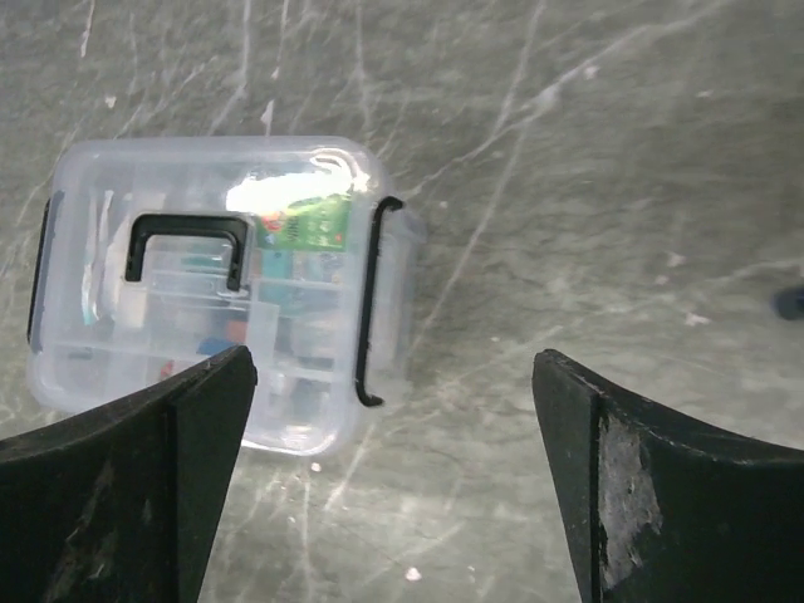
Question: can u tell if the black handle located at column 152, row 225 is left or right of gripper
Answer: Left.

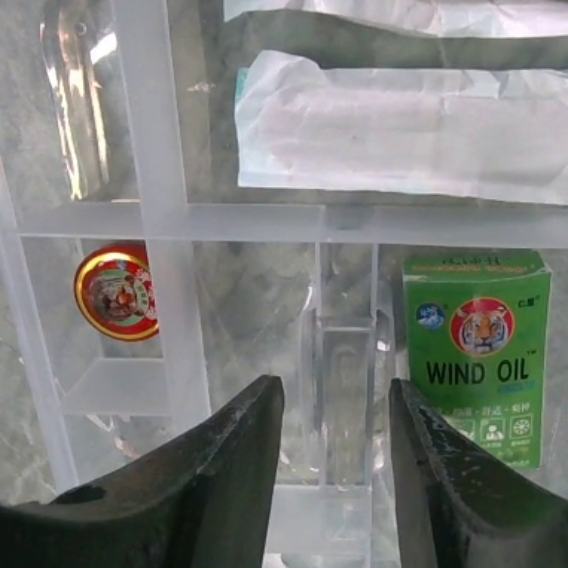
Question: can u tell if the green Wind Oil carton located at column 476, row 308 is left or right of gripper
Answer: Right.

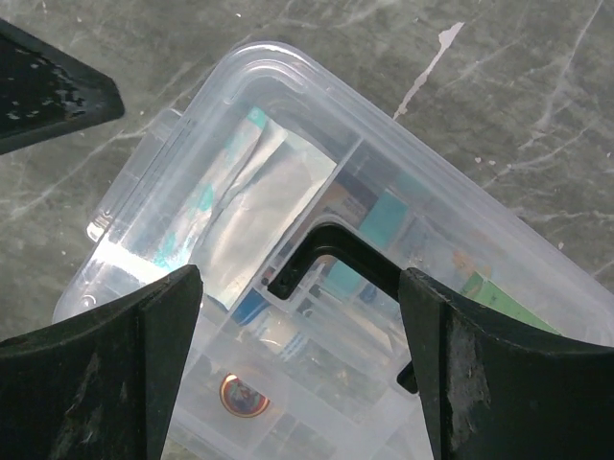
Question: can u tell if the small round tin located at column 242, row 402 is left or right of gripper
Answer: Left.

